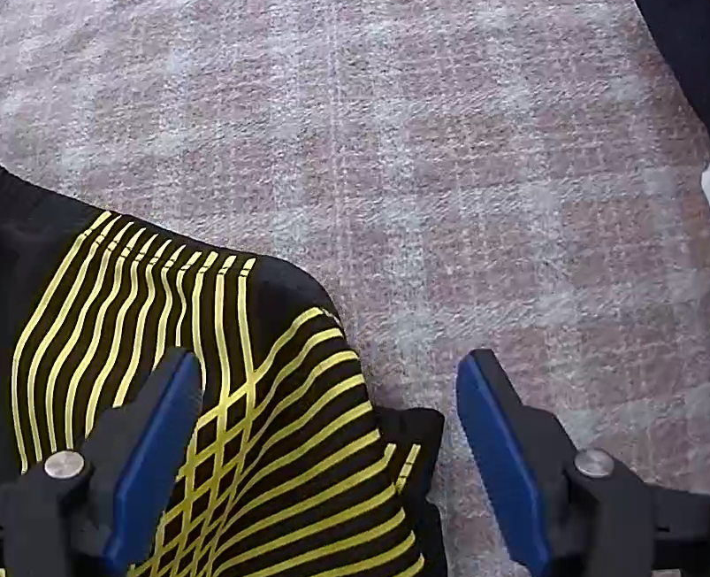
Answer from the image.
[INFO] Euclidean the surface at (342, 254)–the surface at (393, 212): 18 millimetres.
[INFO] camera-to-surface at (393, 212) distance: 145 millimetres.
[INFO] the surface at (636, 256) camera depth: 133 millimetres.
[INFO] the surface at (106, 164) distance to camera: 163 millimetres.
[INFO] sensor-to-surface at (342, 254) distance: 144 millimetres.
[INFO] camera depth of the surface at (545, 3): 155 millimetres.
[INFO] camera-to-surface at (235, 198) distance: 152 millimetres.
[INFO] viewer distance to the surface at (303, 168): 151 millimetres.
